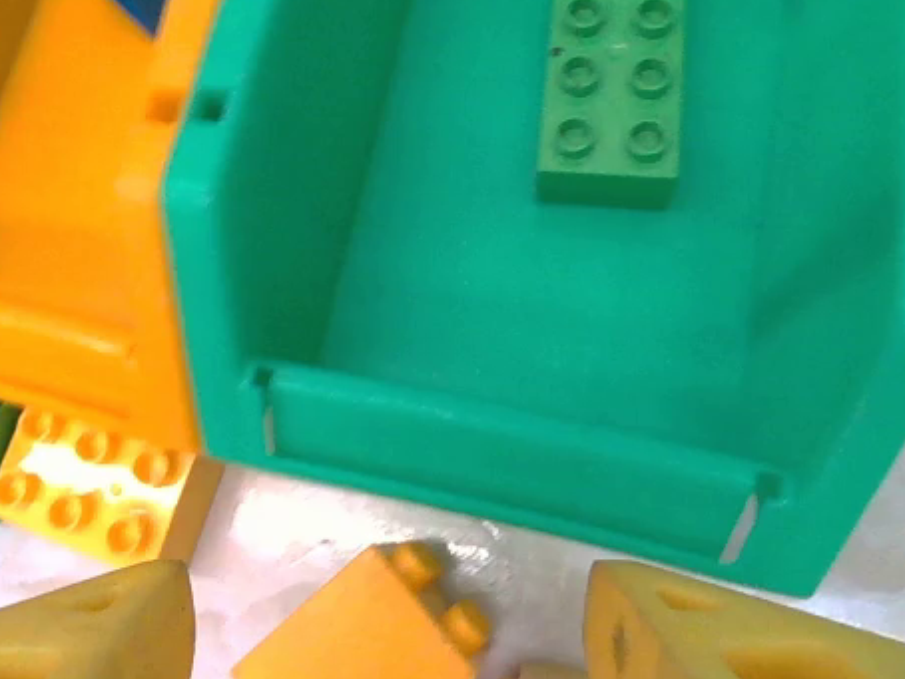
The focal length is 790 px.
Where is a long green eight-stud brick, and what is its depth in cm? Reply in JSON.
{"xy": [614, 68], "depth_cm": 18.4}
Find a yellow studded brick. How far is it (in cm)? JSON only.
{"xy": [96, 486], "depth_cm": 18.3}
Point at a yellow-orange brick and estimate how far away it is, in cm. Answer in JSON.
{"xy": [355, 666], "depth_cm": 15.0}
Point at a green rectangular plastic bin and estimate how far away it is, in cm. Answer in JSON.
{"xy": [545, 437], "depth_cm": 14.2}
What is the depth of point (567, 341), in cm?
18.7
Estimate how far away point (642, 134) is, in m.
0.179
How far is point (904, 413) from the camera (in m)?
0.113
